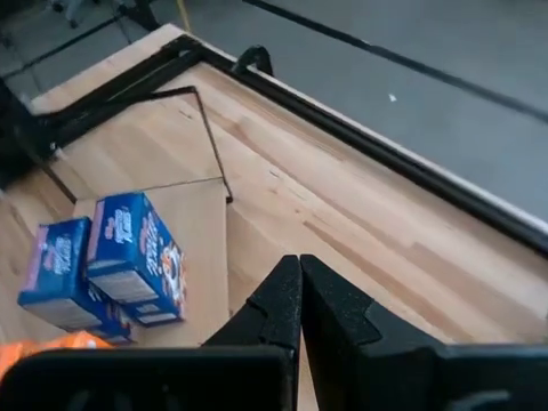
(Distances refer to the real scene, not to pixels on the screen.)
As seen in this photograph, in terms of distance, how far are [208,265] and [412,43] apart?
7.157 ft

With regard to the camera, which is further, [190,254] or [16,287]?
[16,287]

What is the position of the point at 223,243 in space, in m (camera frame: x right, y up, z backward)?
(-0.057, -0.043, -0.414)

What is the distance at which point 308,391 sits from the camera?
35.6 cm

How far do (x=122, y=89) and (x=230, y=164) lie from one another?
0.960 feet

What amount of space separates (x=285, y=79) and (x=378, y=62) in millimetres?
526

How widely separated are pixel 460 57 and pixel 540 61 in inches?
14.93

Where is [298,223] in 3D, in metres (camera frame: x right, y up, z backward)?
(0.031, -0.022, -0.472)

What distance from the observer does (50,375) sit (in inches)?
1.34

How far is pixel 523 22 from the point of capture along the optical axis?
2133 mm

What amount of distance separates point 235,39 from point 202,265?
233.3 centimetres

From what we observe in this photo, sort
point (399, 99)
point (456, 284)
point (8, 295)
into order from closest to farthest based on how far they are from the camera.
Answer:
point (456, 284) < point (8, 295) < point (399, 99)

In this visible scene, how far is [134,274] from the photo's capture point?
275 millimetres

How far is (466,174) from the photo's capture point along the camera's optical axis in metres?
1.542

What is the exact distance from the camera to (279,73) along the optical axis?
2.123 meters

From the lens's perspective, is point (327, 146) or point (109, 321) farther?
point (327, 146)

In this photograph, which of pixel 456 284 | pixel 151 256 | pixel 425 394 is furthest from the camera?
pixel 456 284

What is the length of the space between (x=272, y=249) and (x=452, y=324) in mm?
210

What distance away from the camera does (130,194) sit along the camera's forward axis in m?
0.303

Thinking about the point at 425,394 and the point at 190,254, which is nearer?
the point at 425,394

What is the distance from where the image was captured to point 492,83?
185.2cm

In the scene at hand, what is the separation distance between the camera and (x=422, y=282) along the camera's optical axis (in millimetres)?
405

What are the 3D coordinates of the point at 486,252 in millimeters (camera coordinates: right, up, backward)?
(238, -53, -416)
